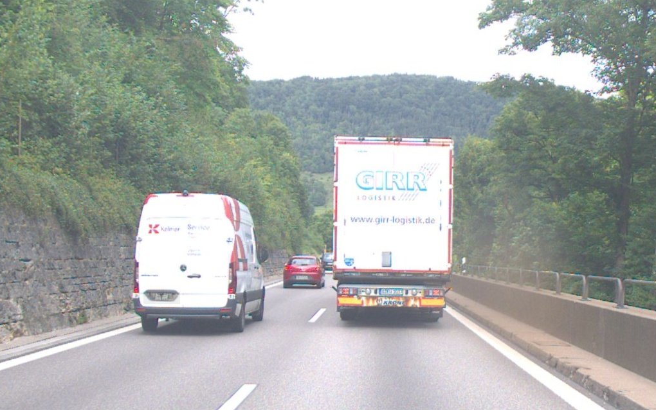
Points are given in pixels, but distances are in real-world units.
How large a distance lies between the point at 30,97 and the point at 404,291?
8536 mm

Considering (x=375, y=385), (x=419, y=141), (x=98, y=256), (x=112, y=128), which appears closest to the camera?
(x=375, y=385)

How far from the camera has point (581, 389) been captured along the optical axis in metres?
11.9

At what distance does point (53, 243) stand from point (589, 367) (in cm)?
1169

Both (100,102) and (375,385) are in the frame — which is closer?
(375,385)

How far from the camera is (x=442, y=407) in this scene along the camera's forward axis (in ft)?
34.1

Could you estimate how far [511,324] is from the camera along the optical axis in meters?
21.4

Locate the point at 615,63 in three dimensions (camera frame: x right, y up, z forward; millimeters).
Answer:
(10384, 4886, 37263)

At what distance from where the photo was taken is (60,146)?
76.2 feet

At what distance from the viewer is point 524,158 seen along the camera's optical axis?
52.7m

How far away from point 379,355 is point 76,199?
378 inches

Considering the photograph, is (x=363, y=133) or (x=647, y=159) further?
(x=647, y=159)

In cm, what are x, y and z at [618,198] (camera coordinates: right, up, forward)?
(1158, 26, 4085)

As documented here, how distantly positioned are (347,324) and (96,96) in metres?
8.19

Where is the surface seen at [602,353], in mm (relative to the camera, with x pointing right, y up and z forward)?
(4021, -2072, 14939)

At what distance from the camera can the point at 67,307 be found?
20632 mm

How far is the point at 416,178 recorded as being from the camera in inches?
846

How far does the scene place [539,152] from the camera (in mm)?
52237

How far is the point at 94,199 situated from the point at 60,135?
192 centimetres

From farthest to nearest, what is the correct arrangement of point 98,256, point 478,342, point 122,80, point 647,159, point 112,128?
point 647,159
point 122,80
point 112,128
point 98,256
point 478,342

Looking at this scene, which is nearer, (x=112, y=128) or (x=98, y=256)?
(x=98, y=256)

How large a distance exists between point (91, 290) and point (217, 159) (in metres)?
24.3

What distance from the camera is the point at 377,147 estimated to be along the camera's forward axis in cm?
2156
